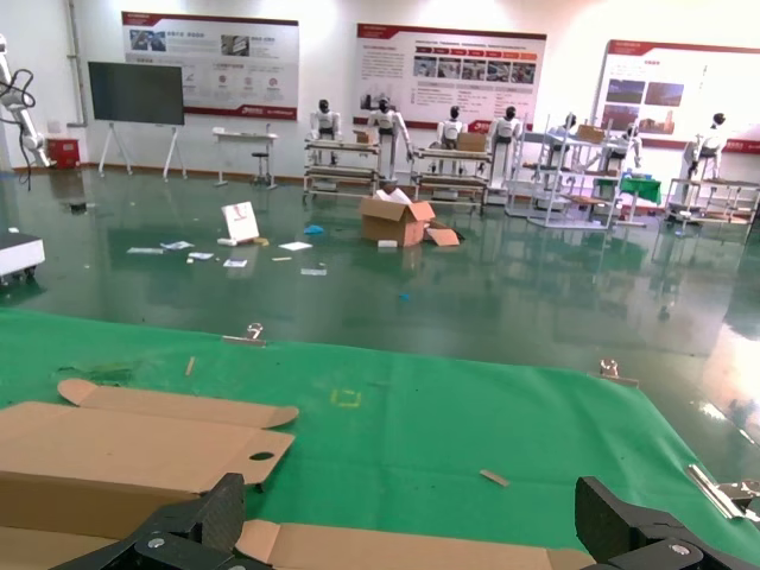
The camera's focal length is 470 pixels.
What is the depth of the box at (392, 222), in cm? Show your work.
Physical span: about 58.7 cm
Edges: (362, 220), (424, 225)
Apparent span = sqrt((424 - 362)^2 + (225 - 220)^2) = 62 px
Distance from the camera = focal length * physical span / apparent span = 470 * 58.7 / 62 = 445.0 cm
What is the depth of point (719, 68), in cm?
468.1
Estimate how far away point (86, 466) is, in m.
0.415
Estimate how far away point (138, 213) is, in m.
4.813
